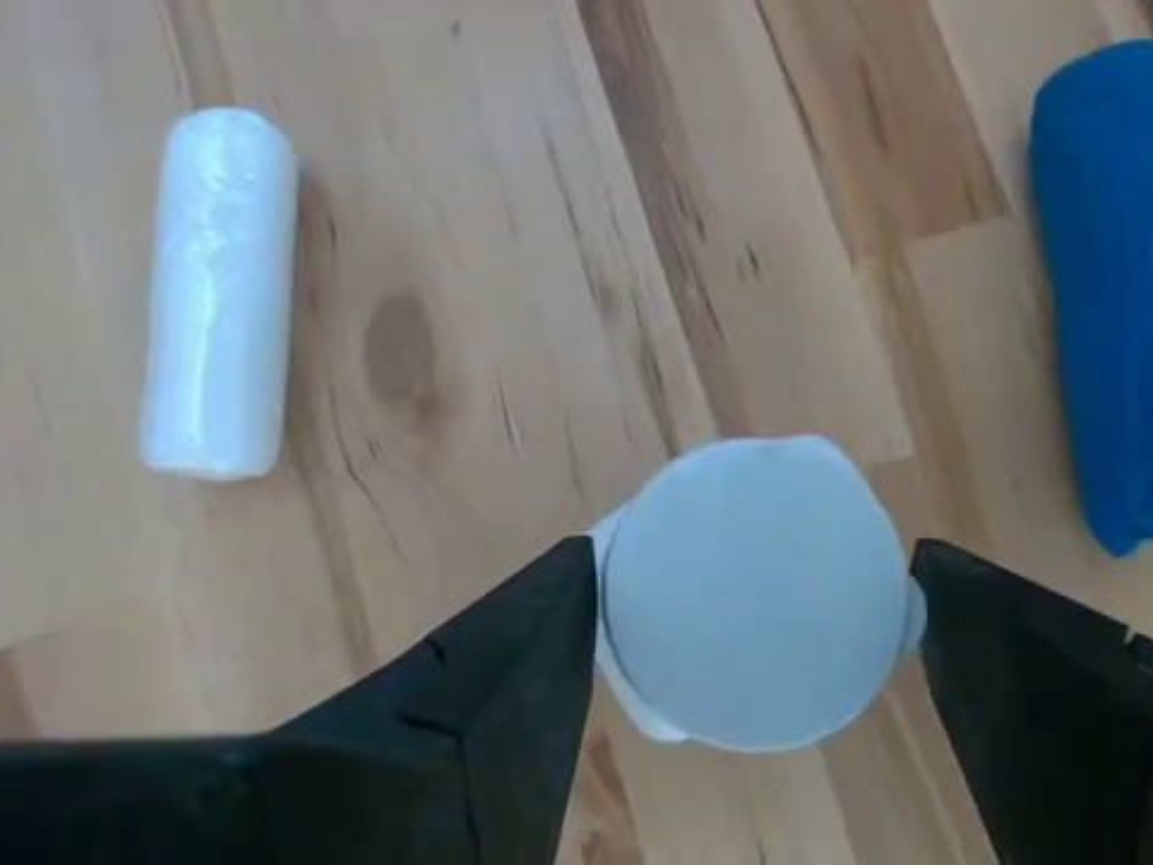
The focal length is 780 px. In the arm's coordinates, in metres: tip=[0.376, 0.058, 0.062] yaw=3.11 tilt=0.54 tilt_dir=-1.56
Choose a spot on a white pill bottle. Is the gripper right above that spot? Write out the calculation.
White pill bottle: at (748, 589)
Spot straight below the gripper: (760, 569)
Offset right in the image ~ -0.003 m
Offset up in the image ~ -0.003 m
Image right, in the arm's axes = (cos(yaw), sin(yaw)) = (cos(3.11), sin(3.11)) = (-1.000, 0.032)
Image up, in the arm's axes = (-sin(yaw), cos(yaw)) = (-0.032, -1.000)
Move = offset right * image right + offset up * image up = -0.003 * (-1.000, 0.032) + (-0.003) * (-0.032, -1.000) = (0.003, 0.003) m
New position = tip + move = (0.376, 0.058) + (0.003, 0.003) = (0.379, 0.061) m
Distance to move = sqrt(0.003**2 + 0.003**2) = 0.004 m
Lined up (within 0.02 m)? 0.004 < 0.02, so yes
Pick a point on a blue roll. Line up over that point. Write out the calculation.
Blue roll: at (1146, 303)
Spot straight below the gripper: (760, 569)
Offset right in the image ~ 0.087 m
Offset up in the image ~ 0.057 m
Image right, in the arm's axes = (cos(yaw), sin(yaw)) = (cos(3.11), sin(3.11)) = (-1.000, 0.032)
Image up, in the arm's axes = (-sin(yaw), cos(yaw)) = (-0.032, -1.000)
Move = offset right * image right + offset up * image up = 0.087 * (-1.000, 0.032) + 0.057 * (-0.032, -1.000) = (-0.089, -0.054) m
New position = tip + move = (0.376, 0.058) + (-0.089, -0.054) = (0.287, 0.004) m
Distance to move = sqrt((-0.089)**2 + (-0.054)**2) = 0.104 m
Lined up before moving (within 0.02 m)? 0.104 >= 0.02, so no
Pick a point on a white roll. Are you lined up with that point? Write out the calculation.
White roll: at (224, 287)
Spot straight below the gripper: (760, 569)
Offset right in the image ~ -0.108 m
Offset up in the image ~ 0.058 m
Image right, in the arm's axes = (cos(yaw), sin(yaw)) = (cos(3.11), sin(3.11)) = (-1.000, 0.032)
Image up, in the arm's axes = (-sin(yaw), cos(yaw)) = (-0.032, -1.000)
Move = offset right * image right + offset up * image up = -0.108 * (-1.000, 0.032) + 0.058 * (-0.032, -1.000) = (0.106, -0.061) m
New position = tip + move = (0.376, 0.058) + (0.106, -0.061) = (0.482, -0.003) m
Distance to move = sqrt(0.106**2 + (-0.061)**2) = 0.122 m
Lined up (within 0.02 m)? 0.122 >= 0.02, so no
